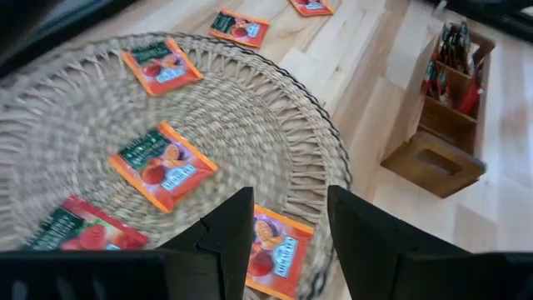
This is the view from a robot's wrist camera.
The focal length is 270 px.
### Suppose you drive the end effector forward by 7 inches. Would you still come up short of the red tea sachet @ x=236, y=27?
yes

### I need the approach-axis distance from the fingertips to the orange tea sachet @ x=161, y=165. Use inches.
Ignoring sideways offset, the orange tea sachet @ x=161, y=165 is ahead of the fingertips along the approach axis by 5.1 inches.

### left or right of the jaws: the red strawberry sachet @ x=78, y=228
With the gripper as reference, the red strawberry sachet @ x=78, y=228 sits to the left.

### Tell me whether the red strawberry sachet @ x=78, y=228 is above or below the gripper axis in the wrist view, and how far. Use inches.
In the wrist view, the vertical jog that puts the tool tip in line with the red strawberry sachet @ x=78, y=228 is 2.8 inches down.

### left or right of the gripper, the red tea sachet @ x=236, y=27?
With respect to the fingers, the red tea sachet @ x=236, y=27 is located on the left.

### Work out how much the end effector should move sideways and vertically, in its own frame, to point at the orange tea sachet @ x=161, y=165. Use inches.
The sideways and vertical offset from the gripper's axis to the orange tea sachet @ x=161, y=165 is 4.2 inches left and 1.5 inches down.

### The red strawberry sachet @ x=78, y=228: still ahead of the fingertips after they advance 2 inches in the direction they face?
yes

